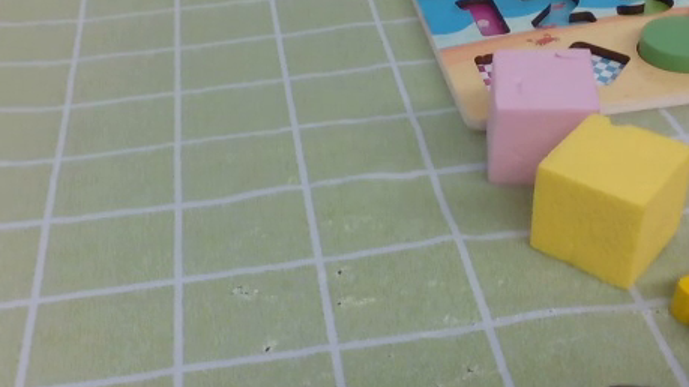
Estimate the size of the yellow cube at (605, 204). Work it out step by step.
Real span ≈ 5.0 cm
Edge pixels: (584, 268), (631, 126)
Span in the image = √((631 - 584)² + (268 - 126)²) = 150 px
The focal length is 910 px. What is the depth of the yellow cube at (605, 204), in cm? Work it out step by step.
Depth = focal length · real span / span in the image = 910 · 5.0 / 150 = 30.3 cm
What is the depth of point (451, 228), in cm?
32.8
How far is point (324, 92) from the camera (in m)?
0.406
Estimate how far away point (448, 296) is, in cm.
30.2
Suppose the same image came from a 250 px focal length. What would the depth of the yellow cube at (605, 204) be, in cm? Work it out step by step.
Depth = focal length · real span / span in the image = 250 · 5.0 / 150 = 8.3 cm
